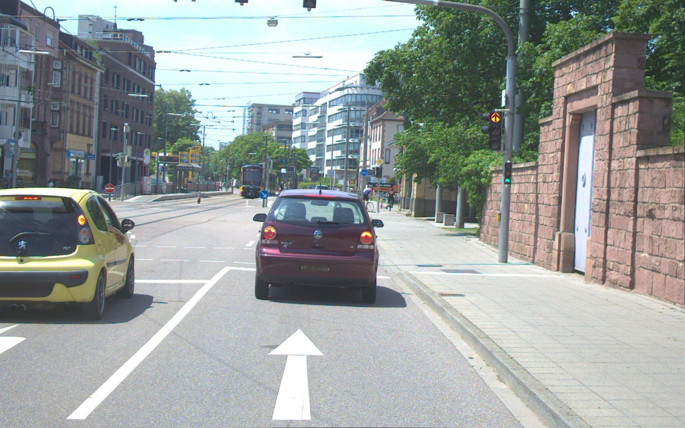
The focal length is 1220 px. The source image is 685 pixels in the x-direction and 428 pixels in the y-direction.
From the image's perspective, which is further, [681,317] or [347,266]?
[347,266]

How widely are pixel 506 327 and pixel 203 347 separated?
321 centimetres

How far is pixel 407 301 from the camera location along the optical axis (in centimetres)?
1662

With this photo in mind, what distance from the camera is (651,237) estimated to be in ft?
55.8

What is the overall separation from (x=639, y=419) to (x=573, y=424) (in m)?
0.42

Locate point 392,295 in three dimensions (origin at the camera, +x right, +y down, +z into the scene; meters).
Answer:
(0.76, 1.22, 17.56)

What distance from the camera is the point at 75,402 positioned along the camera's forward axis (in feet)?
28.1

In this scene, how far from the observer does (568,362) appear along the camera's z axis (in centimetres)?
1014

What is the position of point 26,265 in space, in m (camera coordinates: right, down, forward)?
(-3.35, 0.59, 13.05)

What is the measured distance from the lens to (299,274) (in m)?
15.6

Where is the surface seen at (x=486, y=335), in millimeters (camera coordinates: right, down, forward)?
(1421, 1214, 11910)

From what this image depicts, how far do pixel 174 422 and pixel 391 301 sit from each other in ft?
28.8

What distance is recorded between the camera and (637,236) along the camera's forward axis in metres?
17.6

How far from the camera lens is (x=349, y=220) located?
15.9 metres

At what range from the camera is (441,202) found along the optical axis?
6981 centimetres

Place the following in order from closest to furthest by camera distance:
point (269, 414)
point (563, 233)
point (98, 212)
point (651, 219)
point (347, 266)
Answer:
point (269, 414) < point (98, 212) < point (347, 266) < point (651, 219) < point (563, 233)

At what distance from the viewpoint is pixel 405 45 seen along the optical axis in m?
40.6

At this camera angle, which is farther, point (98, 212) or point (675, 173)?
point (675, 173)

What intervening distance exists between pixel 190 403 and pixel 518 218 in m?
21.0

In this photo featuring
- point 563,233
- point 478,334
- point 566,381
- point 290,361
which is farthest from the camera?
point 563,233

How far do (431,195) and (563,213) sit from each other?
1837 inches

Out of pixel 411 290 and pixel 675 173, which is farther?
pixel 411 290

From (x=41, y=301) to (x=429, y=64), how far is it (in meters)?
24.4
